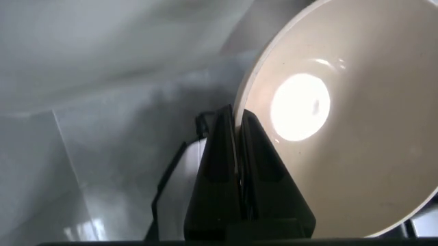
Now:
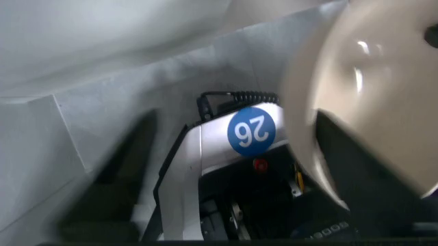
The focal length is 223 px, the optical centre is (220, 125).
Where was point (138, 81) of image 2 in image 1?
[137, 100]
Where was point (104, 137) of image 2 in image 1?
[100, 152]
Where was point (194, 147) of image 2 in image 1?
[192, 162]
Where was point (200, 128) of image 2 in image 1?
[199, 144]
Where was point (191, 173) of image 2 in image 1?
[188, 188]
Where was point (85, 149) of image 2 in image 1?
[80, 164]
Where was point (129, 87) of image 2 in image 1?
[128, 105]
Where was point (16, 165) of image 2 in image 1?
[18, 176]
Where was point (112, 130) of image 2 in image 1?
[109, 146]
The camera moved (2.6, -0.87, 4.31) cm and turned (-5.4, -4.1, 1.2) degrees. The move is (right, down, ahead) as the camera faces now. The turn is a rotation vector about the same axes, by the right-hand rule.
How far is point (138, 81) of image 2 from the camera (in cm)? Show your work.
Same point in image 1: (137, 100)
Lens distortion: small
Corrected for the turn = (137, 100) rotated by (5.4, 4.1, -1.2) degrees = (153, 81)
Parallax in x = 153 - 138 = 15 px
Pixels from centre = 153 - 220 = -67 px
Depth = (focal length * move right - pixels from centre * move ahead) / parallax = (223 * 2.6 - (-67) * 4.31) / 15 = (579.8 - (-288.77)) / 15 = 868.57 / 15 = 57.9 cm
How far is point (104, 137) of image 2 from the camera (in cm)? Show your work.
Same point in image 1: (100, 152)
Lens distortion: small
Corrected for the turn = (100, 152) rotated by (5.4, 4.1, -1.2) degrees = (121, 133)
Parallax in x = 121 - 104 = 17 px
Pixels from centre = 121 - 220 = -99 px
Depth = (focal length * move right - pixels from centre * move ahead) / parallax = (223 * 2.6 - (-99) * 4.31) / 17 = (579.8 - (-426.69)) / 17 = 1006.49 / 17 = 59.2 cm
